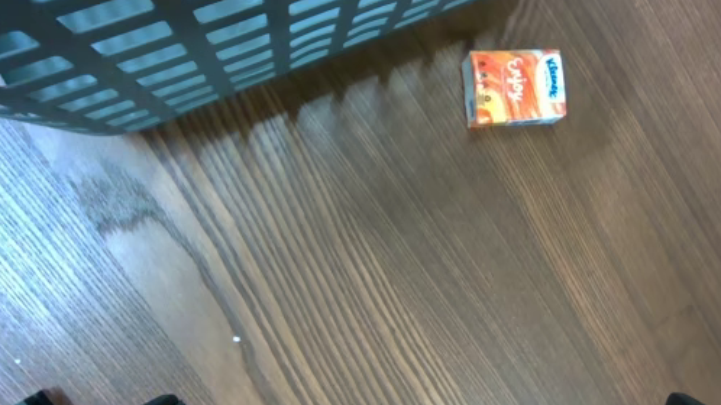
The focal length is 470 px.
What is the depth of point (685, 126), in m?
0.41
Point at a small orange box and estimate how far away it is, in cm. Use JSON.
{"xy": [513, 78], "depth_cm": 34.5}
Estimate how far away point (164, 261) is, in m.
0.32
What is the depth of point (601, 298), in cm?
39.6
